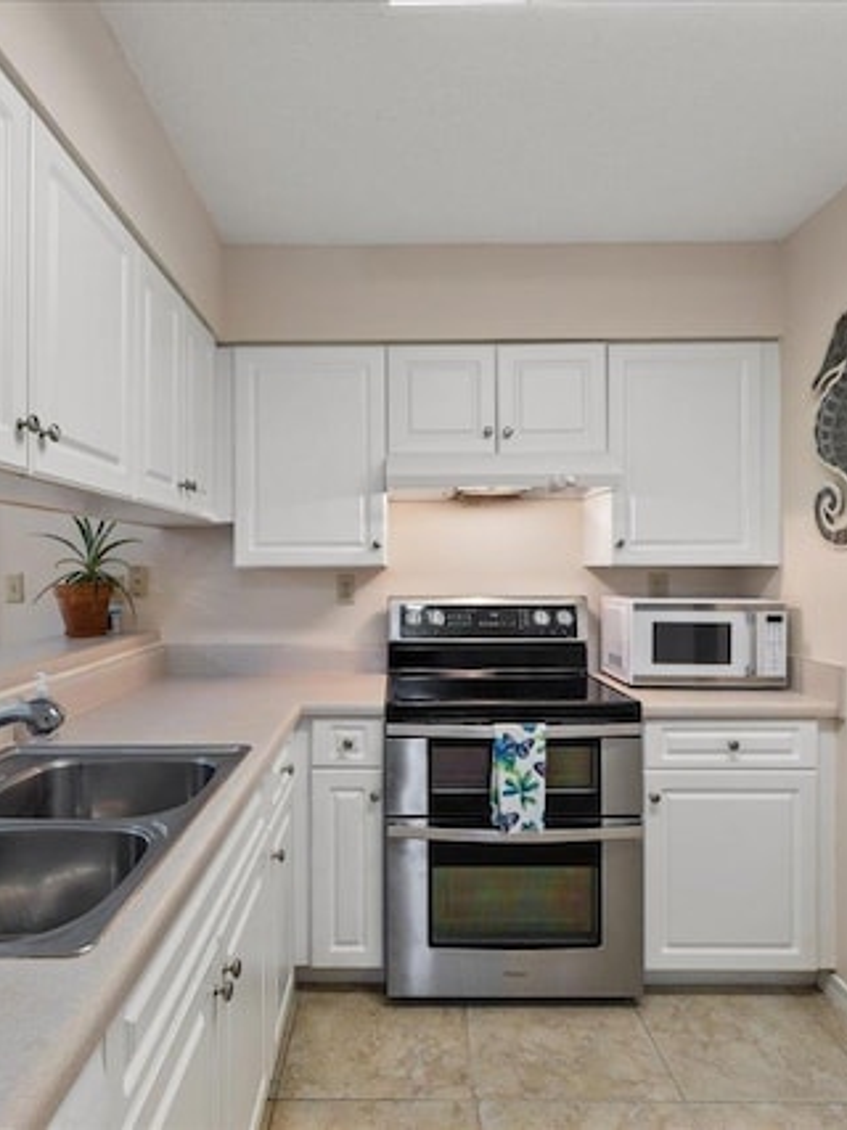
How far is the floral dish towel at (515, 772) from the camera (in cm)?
247.1
